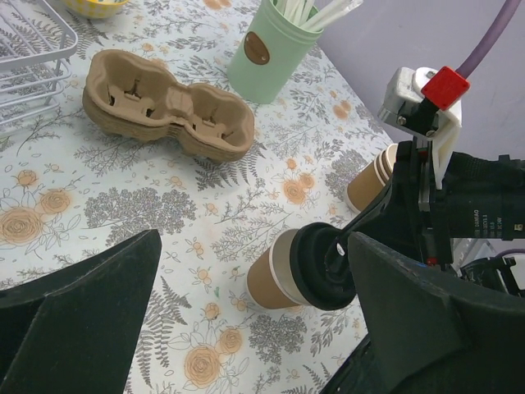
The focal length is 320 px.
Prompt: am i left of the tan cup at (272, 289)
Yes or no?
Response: Yes

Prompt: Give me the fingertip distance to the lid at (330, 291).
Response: Approx. 17.9 centimetres

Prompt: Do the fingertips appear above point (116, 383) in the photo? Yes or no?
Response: Yes

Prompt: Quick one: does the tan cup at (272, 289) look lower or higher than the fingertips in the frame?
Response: Lower

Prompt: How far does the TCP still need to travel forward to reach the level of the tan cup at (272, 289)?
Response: Approx. 6.3 centimetres

